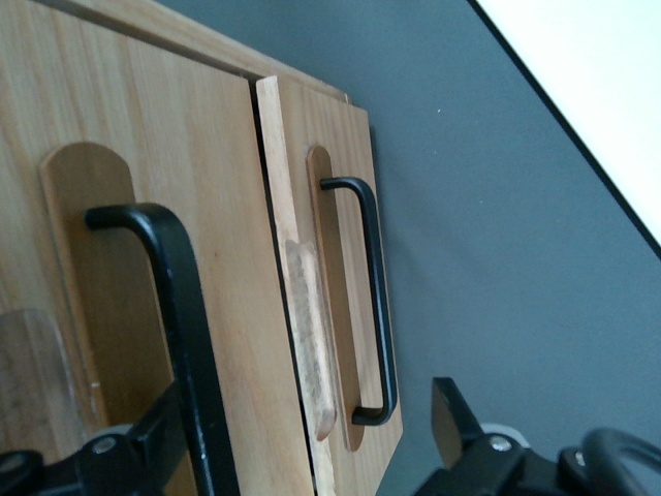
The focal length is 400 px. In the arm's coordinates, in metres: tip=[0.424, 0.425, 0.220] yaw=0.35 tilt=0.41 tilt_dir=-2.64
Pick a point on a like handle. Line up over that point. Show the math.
Like handle: pixel (374, 300)
Where the gripper would land: (428, 258)
Offset right in the picture ≈ -0.010 m
Offset up in the picture ≈ -0.001 m
Picture right, in the arm's axes = (cos(yaw), sin(yaw)) = (cos(0.35), sin(0.35)) = (0.939, 0.343)
Picture up, in the arm's axes = (-sin(yaw), cos(yaw)) = (-0.343, 0.939)
Move = offset right * picture right + offset up * picture up = -0.010 * (0.939, 0.343) + (-0.001) * (-0.343, 0.939) = (-0.009, -0.004) m
Target = tip + move = (0.424, 0.425) + (-0.009, -0.004) = (0.415, 0.421) m
Length of the move = sqrt((-0.009)^2 + (-0.004)^2) = 0.010 m
Lined up already (within 0.02 m)? 0.010 < 0.02, so yes
